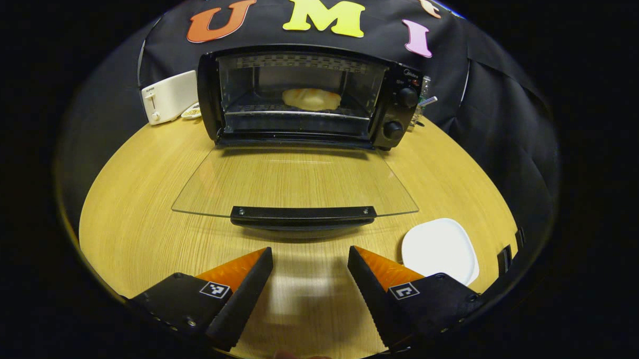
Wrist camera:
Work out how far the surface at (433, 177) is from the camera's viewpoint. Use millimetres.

273 millimetres.

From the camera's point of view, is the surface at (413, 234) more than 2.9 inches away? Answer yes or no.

Yes.

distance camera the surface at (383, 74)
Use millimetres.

193 millimetres.

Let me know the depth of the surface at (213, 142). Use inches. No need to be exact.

10 inches.

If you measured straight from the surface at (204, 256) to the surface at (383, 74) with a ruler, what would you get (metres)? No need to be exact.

0.34 metres.

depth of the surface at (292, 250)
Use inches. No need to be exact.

6 inches.

